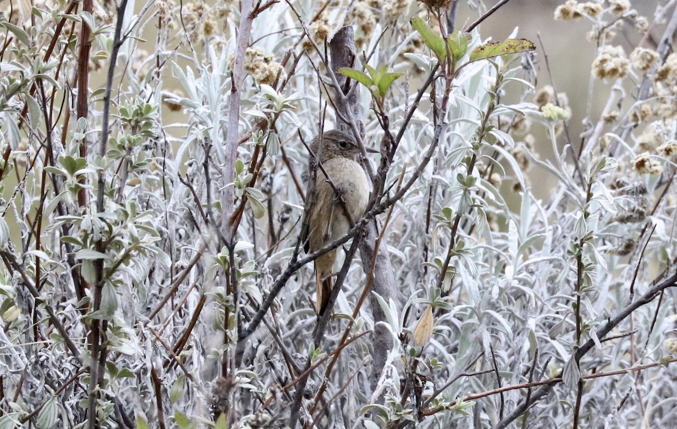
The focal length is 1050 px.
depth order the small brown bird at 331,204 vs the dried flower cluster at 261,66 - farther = small brown bird
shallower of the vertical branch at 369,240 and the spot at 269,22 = vertical branch at 369,240
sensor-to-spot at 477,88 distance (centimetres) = 88.5
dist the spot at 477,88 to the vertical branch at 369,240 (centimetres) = 19.4
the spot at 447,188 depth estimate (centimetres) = 83.9
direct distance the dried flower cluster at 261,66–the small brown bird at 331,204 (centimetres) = 17.9
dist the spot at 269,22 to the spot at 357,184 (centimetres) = 17.9
